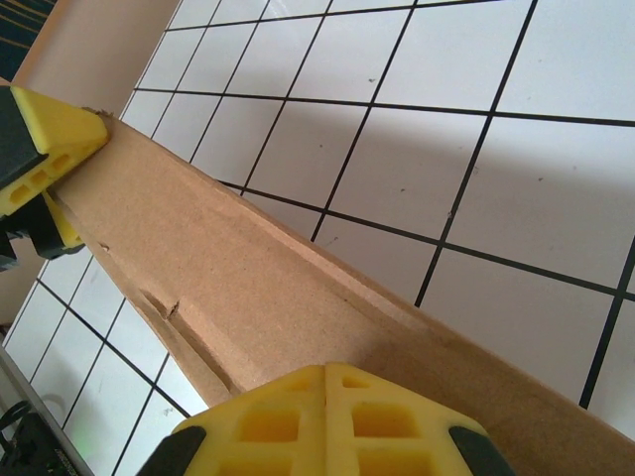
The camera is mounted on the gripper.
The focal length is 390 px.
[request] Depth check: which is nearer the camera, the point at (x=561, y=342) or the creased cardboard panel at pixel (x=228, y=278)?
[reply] creased cardboard panel at pixel (x=228, y=278)
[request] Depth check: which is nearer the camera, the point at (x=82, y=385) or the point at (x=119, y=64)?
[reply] point at (x=82, y=385)
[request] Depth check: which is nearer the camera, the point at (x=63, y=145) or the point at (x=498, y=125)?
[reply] point at (x=63, y=145)
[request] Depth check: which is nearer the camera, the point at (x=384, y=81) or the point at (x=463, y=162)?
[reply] point at (x=463, y=162)
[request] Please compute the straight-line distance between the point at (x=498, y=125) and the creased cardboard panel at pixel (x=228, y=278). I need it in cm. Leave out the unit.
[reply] 22.6
